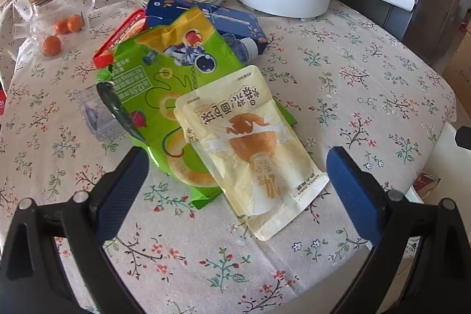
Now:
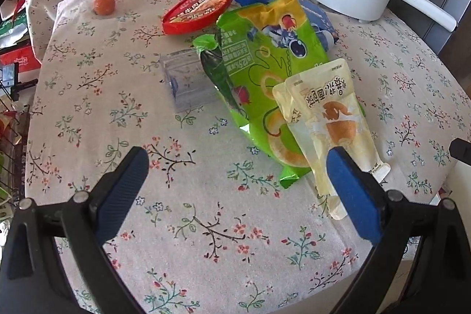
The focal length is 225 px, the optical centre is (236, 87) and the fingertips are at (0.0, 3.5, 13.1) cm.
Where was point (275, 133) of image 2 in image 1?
[176, 153]
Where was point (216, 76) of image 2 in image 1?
[115, 105]
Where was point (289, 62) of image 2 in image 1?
[194, 79]
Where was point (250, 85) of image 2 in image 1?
[147, 109]
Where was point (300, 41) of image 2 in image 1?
[208, 55]
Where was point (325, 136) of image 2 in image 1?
[227, 153]
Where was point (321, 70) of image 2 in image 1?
[224, 82]
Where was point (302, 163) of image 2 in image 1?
[209, 182]
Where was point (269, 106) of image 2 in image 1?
[170, 128]
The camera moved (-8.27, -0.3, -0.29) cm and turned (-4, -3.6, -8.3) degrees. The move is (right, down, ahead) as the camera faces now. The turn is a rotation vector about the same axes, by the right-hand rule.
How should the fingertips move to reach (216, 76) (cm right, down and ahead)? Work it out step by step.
Same point in image 1: (115, 105)
Lens distortion: too large to triangulate
Depth by eye: about 18.5 cm
Right of the camera = (x - centre x) * depth / focal length = (216 - 236) * 18.5 / 225 = -1.6 cm
Down from the camera = (y - centre y) * depth / focal length = (76 - 87) * 18.5 / 225 = -0.9 cm
From the fingertips = (right, down, depth) - fingertips = (-1.6, -0.9, 18.5) - (0.0, 3.5, 13.1) = (-1.6, -4.4, 5.4) cm
Would the fingertips close on that exact spot? no
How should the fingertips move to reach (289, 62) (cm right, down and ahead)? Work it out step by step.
Same point in image 1: (194, 79)
Lens distortion: small
Without the rotation = (194, 79) rotated by (4, 3.6, 8.3) degrees = (211, 58)
Disparity in x = 211 - 289 = -78 px
Pixels from centre = 211 - 236 = -25 px
Depth = (focal length * move right - pixels from centre * move ahead) / disparity = (225 * (-8.27) - (-25) * (-0.29)) / (-78) = (-1860.75 - 7.25) / (-78) = -1868 / (-78) = 23.9 cm
Right of the camera: about 5.8 cm
Down from the camera: about -2.8 cm
From the fingertips = (right, down, depth) - fingertips = (5.8, -2.8, 23.9) - (0.0, 3.5, 13.1) = (5.8, -6.3, 10.8) cm
Would the fingertips close on that exact spot? no
